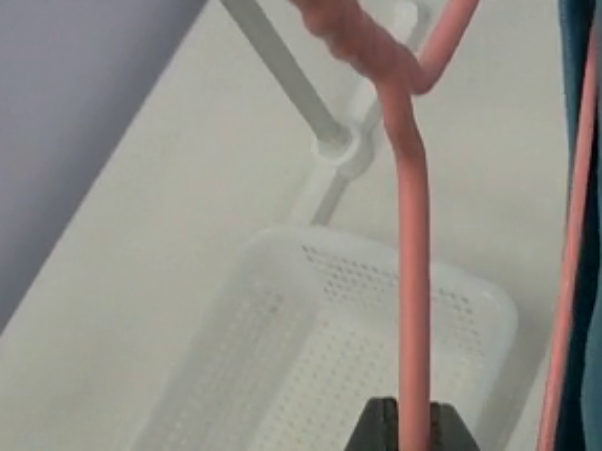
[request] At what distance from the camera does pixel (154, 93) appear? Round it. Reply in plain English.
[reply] The depth is 104 cm.
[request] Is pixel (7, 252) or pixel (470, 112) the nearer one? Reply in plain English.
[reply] It looks like pixel (470, 112) is nearer.
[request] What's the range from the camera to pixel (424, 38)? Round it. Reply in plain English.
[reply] Maybe 89 cm.
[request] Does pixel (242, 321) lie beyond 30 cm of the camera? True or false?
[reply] true
